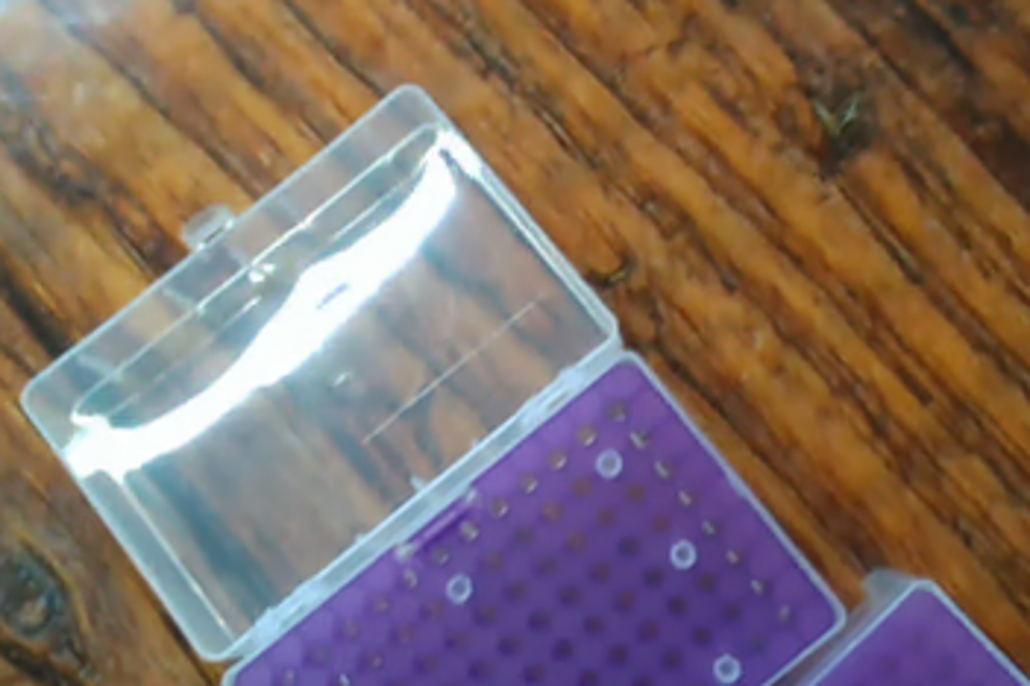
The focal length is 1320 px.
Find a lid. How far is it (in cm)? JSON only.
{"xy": [280, 397], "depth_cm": 35.0}
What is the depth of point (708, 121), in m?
0.35
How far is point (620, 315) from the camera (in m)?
0.35
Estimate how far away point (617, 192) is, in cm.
35.5
